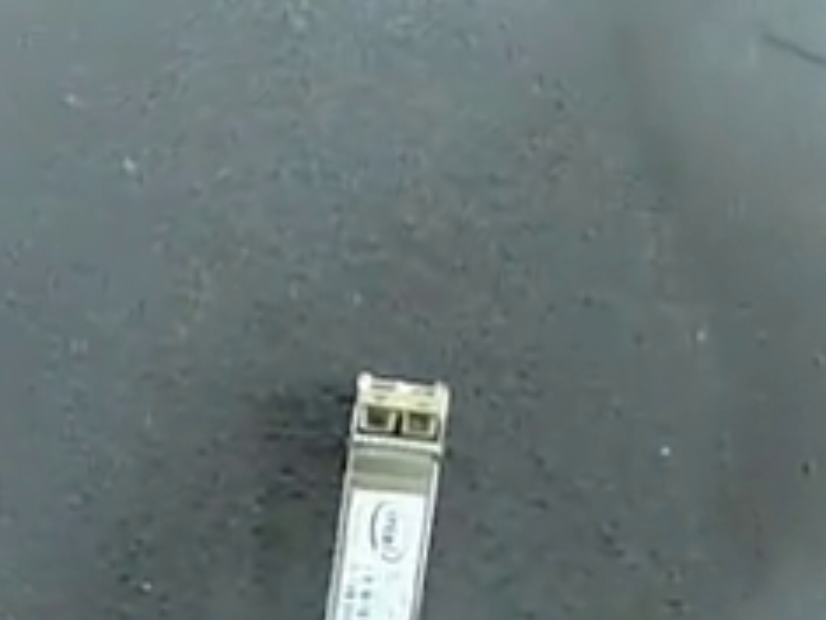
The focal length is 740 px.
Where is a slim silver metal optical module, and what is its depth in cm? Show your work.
Location: (397, 429)
Opposite edges: (332, 555), (426, 568)
Size in pixels = sqrt((426 - 332)**2 + (568 - 555)**2) = 95 px
Actual size ~ 1.4 cm
Depth = focal length * actual size / size in pixels = 740 * 1.4 / 95 = 10.9 cm
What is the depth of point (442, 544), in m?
0.12
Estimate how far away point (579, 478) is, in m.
0.12
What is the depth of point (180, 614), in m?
0.11
